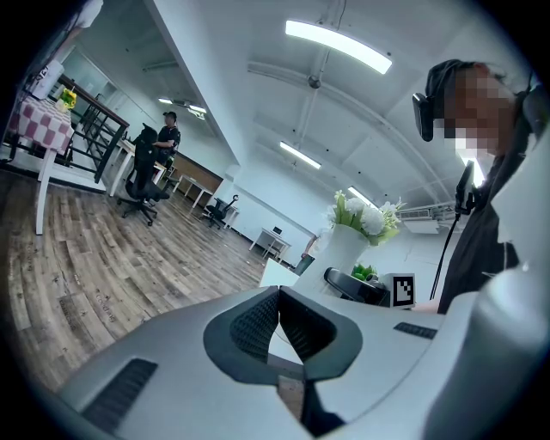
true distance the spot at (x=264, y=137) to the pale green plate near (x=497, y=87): No pale green plate in this image.
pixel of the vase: (x=344, y=254)
